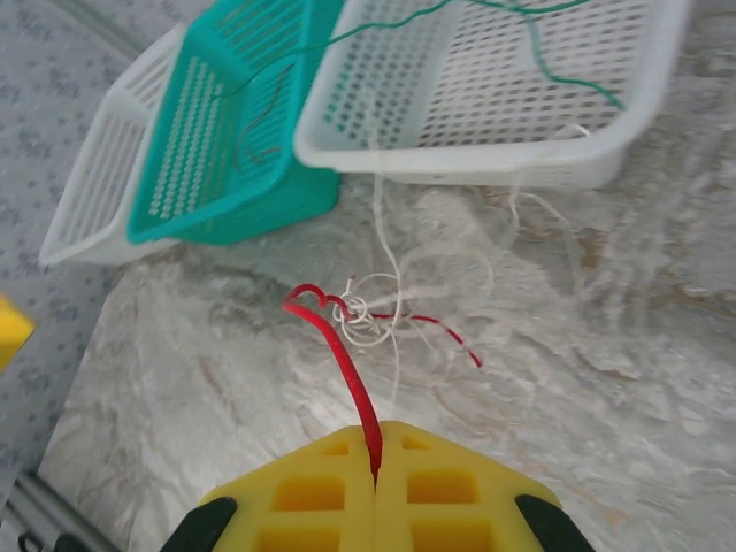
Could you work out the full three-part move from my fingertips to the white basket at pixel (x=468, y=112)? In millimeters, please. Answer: right 90; up 34; forward 359
